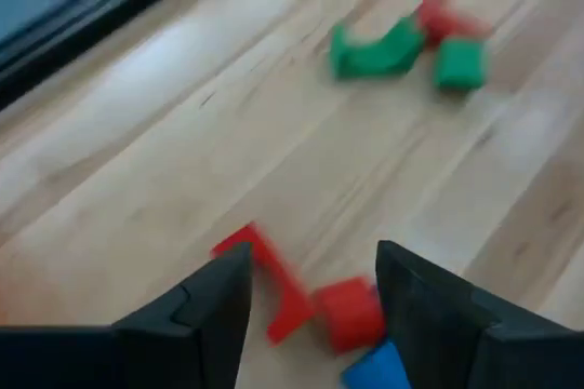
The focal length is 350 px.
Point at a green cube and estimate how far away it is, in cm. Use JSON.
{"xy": [461, 57], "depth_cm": 24.6}
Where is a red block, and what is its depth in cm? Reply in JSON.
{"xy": [347, 303], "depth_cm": 18.8}
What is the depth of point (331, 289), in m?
0.192
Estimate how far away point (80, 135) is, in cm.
25.2
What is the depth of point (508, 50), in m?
0.275
